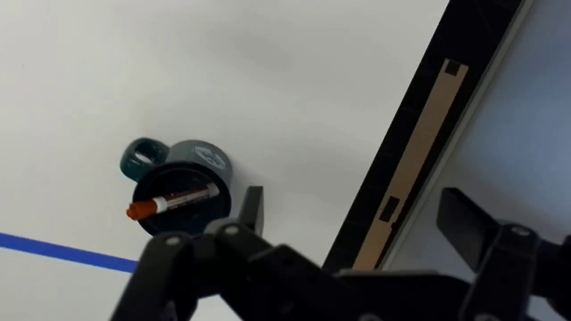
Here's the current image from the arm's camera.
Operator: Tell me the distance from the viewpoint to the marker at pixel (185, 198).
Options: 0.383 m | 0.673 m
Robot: 0.383 m
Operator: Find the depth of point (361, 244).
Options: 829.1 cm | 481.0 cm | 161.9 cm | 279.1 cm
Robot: 161.9 cm
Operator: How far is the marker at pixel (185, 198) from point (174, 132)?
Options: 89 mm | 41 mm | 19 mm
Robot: 89 mm
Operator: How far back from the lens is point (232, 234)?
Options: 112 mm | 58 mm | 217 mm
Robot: 112 mm
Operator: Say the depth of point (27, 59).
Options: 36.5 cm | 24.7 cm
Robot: 36.5 cm
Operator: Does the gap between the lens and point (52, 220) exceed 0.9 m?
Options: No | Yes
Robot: No
